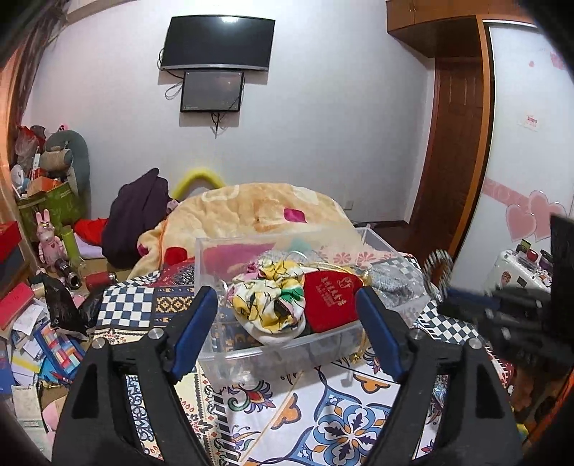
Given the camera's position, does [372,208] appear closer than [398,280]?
No

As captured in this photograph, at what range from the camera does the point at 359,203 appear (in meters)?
2.02

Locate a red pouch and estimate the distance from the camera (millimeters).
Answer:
(328, 296), 186 millimeters

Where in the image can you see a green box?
(50, 204)

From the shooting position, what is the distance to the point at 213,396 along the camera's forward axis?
15.6cm

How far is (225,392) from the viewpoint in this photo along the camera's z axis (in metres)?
0.16

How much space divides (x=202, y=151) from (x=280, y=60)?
0.86 m

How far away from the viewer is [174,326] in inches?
2.91

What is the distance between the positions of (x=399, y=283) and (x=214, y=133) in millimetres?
1472

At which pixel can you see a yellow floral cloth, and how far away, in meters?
(266,301), 0.145 meters

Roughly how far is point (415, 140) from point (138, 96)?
8.258 feet

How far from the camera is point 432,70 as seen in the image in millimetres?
1500

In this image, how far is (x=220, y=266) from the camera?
0.909 feet

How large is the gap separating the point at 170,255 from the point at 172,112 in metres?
1.14

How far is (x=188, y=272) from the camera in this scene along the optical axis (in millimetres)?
383

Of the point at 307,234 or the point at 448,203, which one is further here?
the point at 448,203

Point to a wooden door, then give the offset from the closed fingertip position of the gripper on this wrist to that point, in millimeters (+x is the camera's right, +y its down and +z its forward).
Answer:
(452, 154), offset (1572, -770, 1441)

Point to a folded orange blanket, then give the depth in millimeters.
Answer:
(251, 212), 788 millimeters

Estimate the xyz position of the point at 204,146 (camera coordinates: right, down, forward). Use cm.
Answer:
(-57.1, -58.8, 135.7)

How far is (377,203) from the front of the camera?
209.3 cm

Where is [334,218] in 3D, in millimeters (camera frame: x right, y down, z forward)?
(188, -55, 876)

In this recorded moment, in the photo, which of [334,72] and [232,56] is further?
[334,72]

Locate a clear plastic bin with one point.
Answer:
(230, 355)
